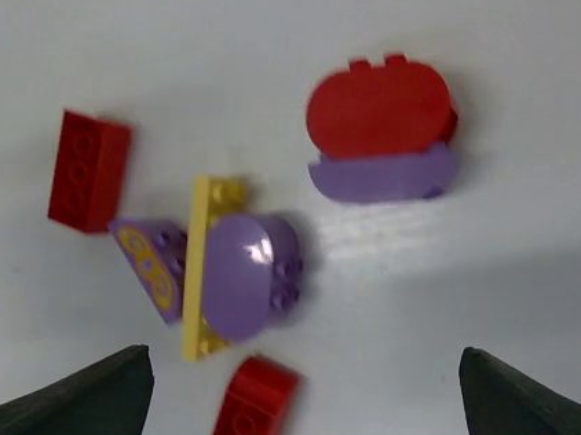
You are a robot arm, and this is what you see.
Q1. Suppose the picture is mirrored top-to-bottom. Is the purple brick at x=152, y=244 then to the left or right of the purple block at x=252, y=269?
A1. left

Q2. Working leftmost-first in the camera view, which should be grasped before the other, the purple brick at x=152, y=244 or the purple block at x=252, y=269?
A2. the purple brick

